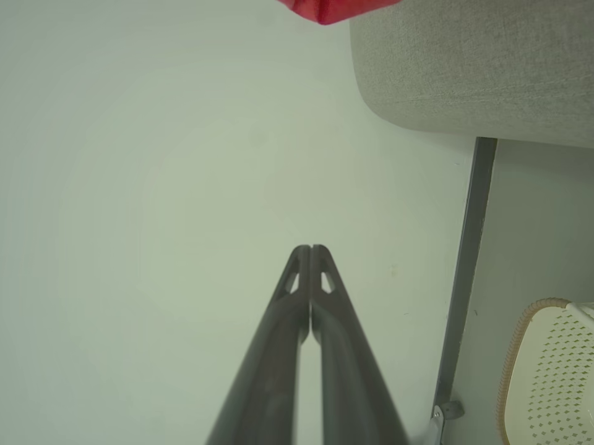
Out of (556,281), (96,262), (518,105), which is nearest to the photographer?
(518,105)

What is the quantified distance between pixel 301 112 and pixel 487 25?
0.402 metres

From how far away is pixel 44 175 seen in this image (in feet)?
1.766

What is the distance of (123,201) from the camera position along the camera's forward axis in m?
0.571

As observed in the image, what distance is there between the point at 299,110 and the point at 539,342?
1.720 feet

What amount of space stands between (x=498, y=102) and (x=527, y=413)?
1.659 feet

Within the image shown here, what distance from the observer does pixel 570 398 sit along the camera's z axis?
417 mm

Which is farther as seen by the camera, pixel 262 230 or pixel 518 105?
pixel 262 230

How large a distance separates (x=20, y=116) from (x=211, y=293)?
428 mm

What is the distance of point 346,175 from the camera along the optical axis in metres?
0.595

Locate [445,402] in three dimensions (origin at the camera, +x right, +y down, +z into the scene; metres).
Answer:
(0.455, 0.548, 0.849)

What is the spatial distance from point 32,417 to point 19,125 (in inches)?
25.70

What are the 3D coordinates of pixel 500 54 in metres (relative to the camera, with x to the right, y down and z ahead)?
(0.115, -0.096, 0.167)

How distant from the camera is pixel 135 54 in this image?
1.633 ft

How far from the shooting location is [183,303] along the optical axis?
65.5cm

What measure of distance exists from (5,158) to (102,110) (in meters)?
0.175

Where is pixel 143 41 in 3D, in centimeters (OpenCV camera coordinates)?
(-22.7, -27.1, 49.3)

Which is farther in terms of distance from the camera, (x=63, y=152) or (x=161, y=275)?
(x=161, y=275)

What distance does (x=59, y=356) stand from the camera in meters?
0.650

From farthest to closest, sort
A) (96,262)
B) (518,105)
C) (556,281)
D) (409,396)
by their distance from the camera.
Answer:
1. (409,396)
2. (96,262)
3. (556,281)
4. (518,105)

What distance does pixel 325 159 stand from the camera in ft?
1.907

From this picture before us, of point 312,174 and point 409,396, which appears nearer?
point 312,174

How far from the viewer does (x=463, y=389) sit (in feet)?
2.522
